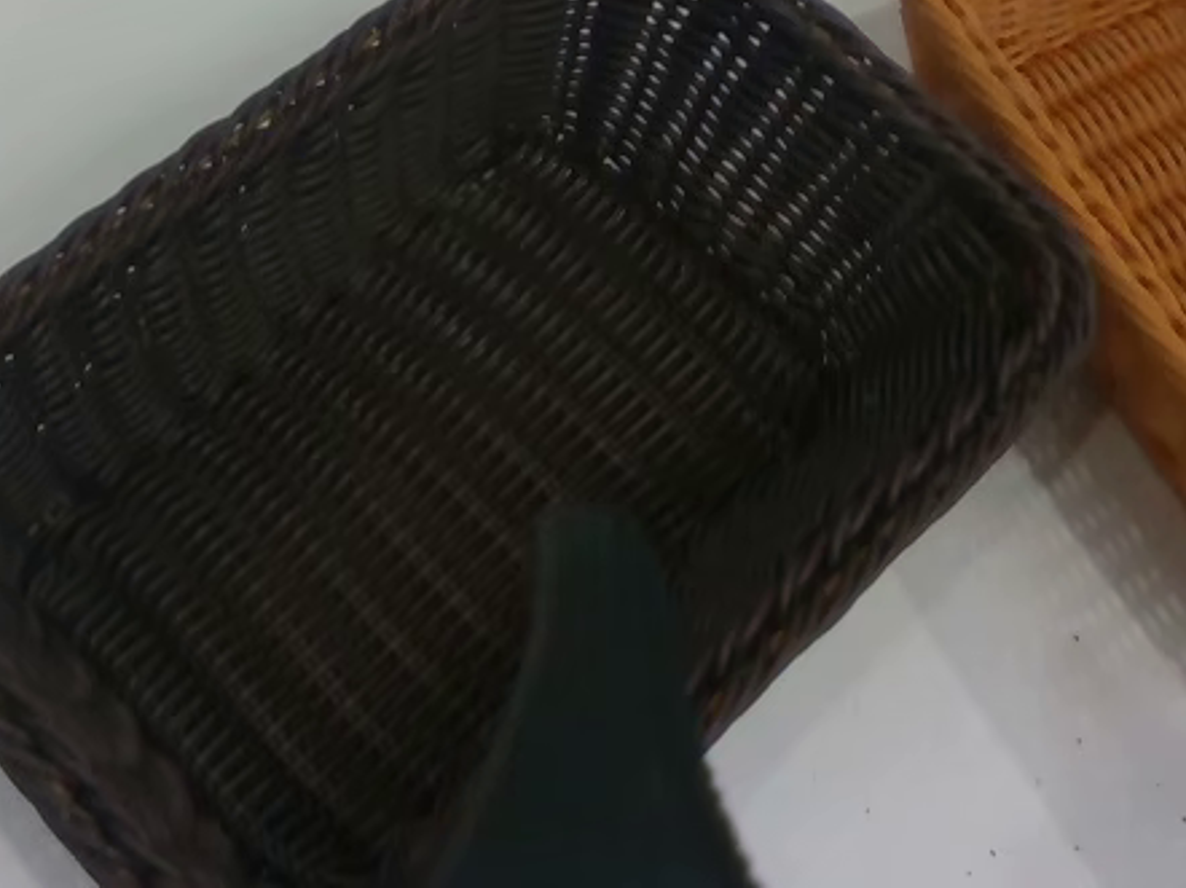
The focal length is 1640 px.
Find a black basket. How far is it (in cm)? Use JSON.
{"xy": [427, 406], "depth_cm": 51.2}
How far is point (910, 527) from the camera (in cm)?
41.2
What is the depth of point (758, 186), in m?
0.519
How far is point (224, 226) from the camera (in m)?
0.454
